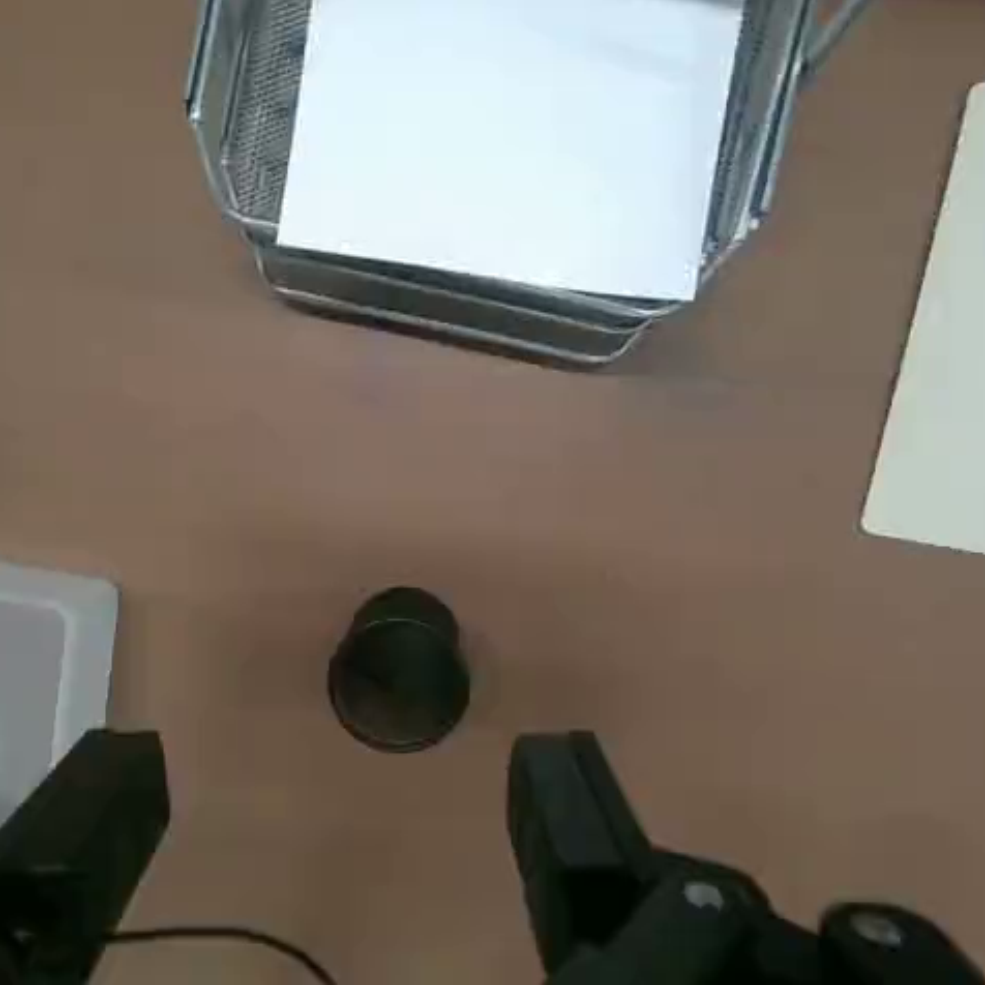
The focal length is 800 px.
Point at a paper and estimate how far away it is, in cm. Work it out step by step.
Location: (499, 135)
Edge pixels: (304, 89), (717, 150)
Apparent span = sqrt((717 - 304)^2 + (150 - 89)^2) = 417 px
Actual span: about 20.8 cm
Distance from the camera = focal length * actual span / apparent span = 800 * 20.8 / 417 = 39.9 cm
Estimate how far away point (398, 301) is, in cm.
53.8
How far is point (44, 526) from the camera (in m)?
0.60
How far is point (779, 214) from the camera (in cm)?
55.1
